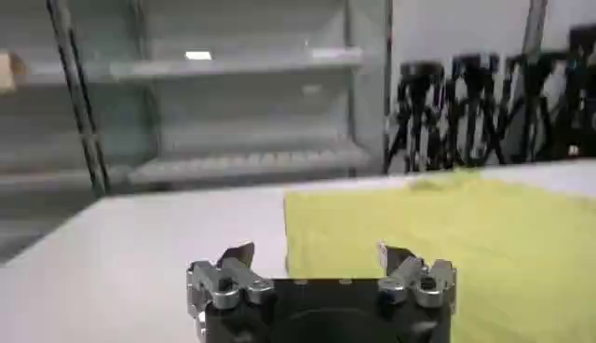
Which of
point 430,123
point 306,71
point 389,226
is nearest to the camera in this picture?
point 389,226

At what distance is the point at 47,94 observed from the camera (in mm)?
1293

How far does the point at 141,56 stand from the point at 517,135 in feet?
5.75

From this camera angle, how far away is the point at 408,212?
1.455ft

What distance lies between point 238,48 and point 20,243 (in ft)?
4.14

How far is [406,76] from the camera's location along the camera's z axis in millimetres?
1307

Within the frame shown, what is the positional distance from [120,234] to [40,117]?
1255mm

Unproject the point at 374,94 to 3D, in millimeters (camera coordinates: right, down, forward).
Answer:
(272, -290, 1102)

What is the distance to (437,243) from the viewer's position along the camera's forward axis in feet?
1.22

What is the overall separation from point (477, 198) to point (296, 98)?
1093 millimetres

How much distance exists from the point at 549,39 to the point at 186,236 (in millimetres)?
2149

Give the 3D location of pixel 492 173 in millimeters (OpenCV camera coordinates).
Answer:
(370, -3, 584)

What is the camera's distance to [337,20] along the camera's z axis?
54.84 inches

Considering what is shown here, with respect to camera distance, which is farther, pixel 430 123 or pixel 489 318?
pixel 430 123

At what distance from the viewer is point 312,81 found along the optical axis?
1.43 m

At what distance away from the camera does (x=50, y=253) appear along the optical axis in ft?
1.37

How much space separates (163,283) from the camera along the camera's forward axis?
34.4cm

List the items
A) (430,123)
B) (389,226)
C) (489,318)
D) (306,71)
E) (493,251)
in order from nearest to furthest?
1. (489,318)
2. (493,251)
3. (389,226)
4. (430,123)
5. (306,71)

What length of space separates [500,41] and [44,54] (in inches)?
87.02

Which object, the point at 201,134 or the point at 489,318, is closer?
the point at 489,318

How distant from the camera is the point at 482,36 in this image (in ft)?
5.39

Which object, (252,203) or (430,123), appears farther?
(430,123)

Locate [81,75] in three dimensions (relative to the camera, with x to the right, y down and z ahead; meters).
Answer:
(-0.657, -0.303, 0.920)
